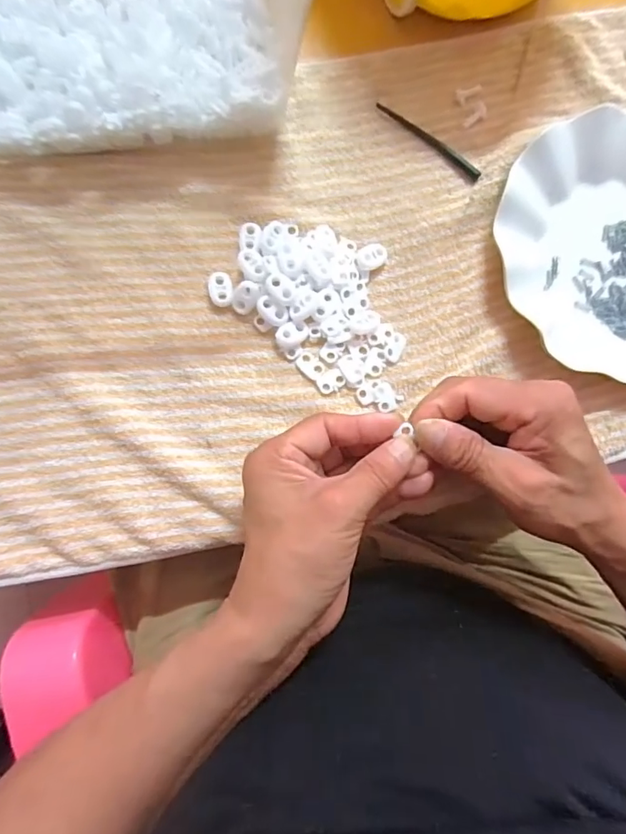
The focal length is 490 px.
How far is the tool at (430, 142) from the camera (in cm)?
34.0
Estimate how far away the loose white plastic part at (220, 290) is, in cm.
31.7
